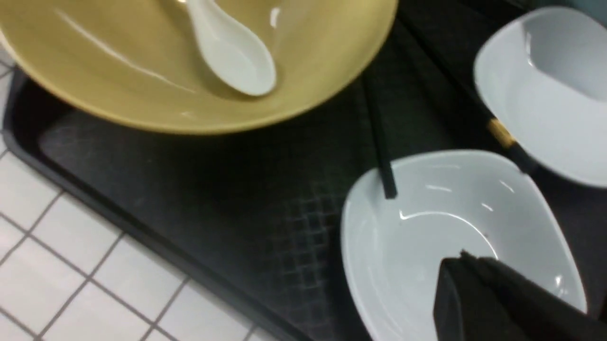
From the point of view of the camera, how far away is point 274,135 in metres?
0.296

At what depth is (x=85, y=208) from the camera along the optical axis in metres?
0.270

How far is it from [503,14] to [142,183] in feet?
0.981

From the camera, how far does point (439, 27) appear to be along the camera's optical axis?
340mm

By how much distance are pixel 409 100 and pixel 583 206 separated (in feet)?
0.447

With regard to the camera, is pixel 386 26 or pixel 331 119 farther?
pixel 331 119

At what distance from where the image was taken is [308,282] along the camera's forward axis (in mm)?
258

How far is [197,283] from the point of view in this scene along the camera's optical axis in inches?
10.11

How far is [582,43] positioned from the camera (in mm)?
316

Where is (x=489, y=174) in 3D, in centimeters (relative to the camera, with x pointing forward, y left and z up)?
(26.4, -10.8, 0.3)

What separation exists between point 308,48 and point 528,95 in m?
0.166

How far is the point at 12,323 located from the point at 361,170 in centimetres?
22.6

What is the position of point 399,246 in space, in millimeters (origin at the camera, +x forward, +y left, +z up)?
(266, -53, -42)

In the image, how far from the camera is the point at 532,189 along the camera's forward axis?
0.257 m

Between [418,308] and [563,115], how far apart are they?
0.592 feet

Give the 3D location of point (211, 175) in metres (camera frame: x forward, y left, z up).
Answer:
(0.281, 0.066, 0.002)

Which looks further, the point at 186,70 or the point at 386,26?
the point at 186,70

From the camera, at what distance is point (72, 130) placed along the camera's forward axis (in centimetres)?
28.8

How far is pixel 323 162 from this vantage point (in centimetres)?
29.0

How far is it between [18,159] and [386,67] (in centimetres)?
26.0
